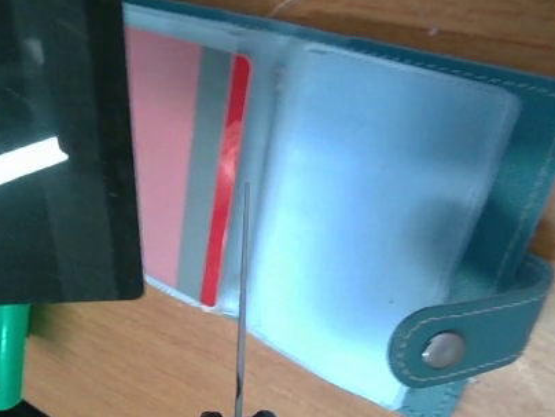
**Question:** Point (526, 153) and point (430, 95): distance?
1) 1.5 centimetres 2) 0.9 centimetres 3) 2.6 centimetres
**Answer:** 3) 2.6 centimetres

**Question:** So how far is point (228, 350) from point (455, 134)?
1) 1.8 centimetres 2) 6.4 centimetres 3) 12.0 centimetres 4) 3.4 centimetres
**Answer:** 3) 12.0 centimetres

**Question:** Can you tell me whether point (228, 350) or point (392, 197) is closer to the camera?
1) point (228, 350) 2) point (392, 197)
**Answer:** 2) point (392, 197)

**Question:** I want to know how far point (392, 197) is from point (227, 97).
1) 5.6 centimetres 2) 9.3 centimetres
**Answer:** 1) 5.6 centimetres

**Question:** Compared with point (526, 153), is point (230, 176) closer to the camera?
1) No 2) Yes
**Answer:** 1) No

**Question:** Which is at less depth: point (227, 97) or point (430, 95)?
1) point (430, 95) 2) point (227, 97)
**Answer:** 1) point (430, 95)

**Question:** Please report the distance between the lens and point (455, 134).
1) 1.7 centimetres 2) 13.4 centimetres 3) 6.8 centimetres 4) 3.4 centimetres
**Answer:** 2) 13.4 centimetres

